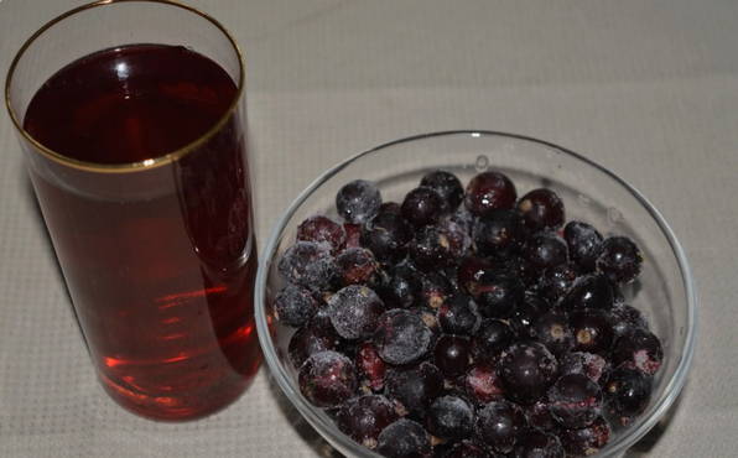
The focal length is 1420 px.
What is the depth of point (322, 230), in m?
0.373
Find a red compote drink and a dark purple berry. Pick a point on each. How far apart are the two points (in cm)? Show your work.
Red compote drink: pixel (154, 223), depth ≈ 32.6 cm
Dark purple berry: pixel (365, 417), depth ≈ 34.0 cm
Gap in the image plane ≈ 6.7 cm
Depth gap = 34.0 - 32.6 = 1.4 cm
Straight-line distance = sqrt(gap in the image plane^2 + depth gap^2) = sqrt(6.7^2 + 1.4^2) = 6.8 cm
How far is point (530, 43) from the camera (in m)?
0.473
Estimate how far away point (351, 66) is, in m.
0.465
